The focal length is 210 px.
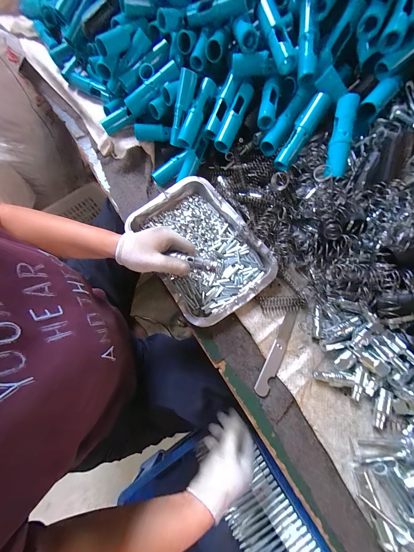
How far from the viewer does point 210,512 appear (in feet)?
0.941

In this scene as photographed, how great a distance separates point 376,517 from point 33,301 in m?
0.490

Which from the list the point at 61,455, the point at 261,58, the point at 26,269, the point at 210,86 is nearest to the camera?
the point at 61,455

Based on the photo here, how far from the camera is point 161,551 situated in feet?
0.844

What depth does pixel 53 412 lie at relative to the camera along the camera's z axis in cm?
19.8

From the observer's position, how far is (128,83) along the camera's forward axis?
17.05 inches

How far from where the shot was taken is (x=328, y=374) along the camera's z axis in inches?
12.40

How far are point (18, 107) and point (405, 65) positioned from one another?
89.0 cm

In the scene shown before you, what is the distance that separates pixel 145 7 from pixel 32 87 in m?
0.416

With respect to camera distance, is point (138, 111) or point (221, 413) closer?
point (221, 413)

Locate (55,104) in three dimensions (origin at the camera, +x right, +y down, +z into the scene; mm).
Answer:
(-405, -458, 564)

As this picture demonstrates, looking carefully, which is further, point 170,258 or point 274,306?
point 274,306

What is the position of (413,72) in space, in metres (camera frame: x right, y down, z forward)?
(0.317, -0.313, 0.324)

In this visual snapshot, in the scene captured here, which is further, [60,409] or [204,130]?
[204,130]

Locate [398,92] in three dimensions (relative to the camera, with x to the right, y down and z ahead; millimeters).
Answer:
(297, -284, 327)

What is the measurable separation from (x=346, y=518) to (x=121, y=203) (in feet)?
2.003

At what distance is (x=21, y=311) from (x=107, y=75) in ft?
1.609

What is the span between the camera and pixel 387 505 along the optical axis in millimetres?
268

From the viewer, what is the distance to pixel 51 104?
56.6cm

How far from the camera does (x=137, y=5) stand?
402mm

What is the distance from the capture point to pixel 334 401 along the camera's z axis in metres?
0.314

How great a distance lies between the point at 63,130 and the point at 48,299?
788 mm

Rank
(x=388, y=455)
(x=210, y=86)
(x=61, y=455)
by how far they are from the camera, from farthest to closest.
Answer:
(x=210, y=86) → (x=388, y=455) → (x=61, y=455)
